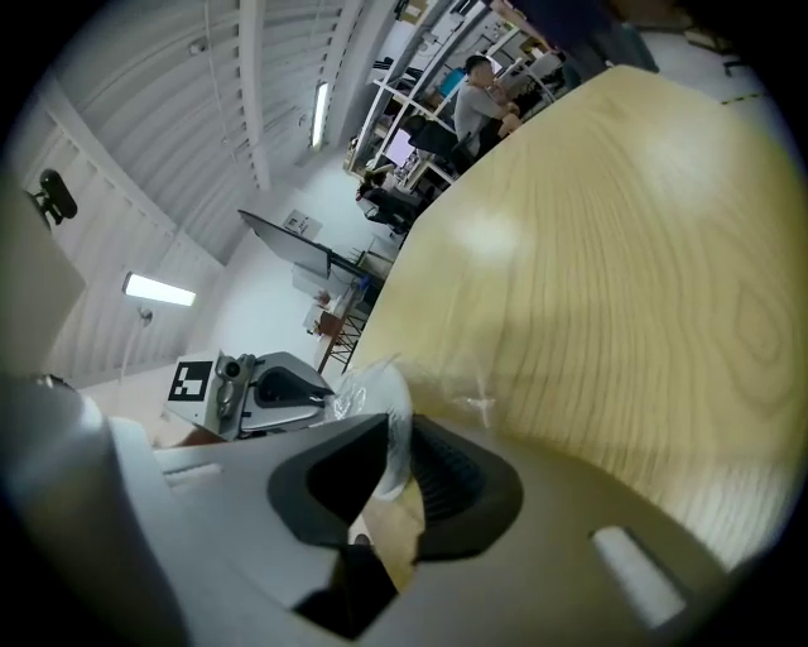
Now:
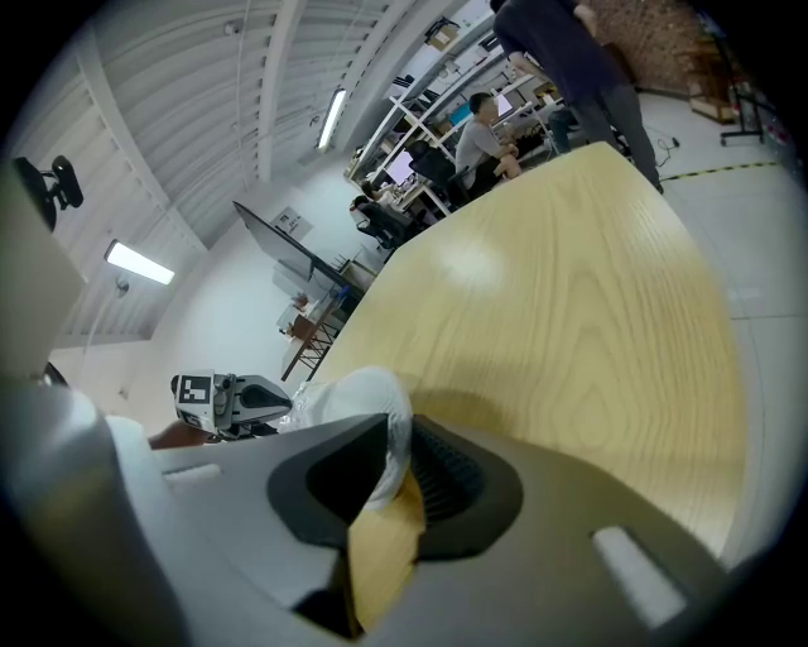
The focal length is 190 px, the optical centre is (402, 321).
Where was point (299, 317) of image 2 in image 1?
[324, 314]
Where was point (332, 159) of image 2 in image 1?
[329, 155]
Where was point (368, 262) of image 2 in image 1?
[383, 250]
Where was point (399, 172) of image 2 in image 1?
[399, 154]
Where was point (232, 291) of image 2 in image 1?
[255, 301]
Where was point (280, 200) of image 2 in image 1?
[285, 204]
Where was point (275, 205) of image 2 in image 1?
[281, 210]
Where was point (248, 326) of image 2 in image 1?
[275, 332]
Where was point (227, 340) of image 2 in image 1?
[258, 348]
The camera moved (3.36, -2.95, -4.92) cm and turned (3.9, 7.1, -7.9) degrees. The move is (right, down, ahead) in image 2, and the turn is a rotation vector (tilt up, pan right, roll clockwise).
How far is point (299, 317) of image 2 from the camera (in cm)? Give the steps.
Same point in image 1: (324, 314)
Lens distortion: small
Without the rotation = (324, 314) rotated by (-3.9, -7.1, 7.9) degrees = (296, 314)
Disparity in x = 296 - 299 = -3 px, too small to triangulate
Depth: about 137.3 cm
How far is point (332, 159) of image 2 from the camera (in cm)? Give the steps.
Same point in image 1: (329, 155)
Lens distortion: too large to triangulate
Depth: about 317.2 cm
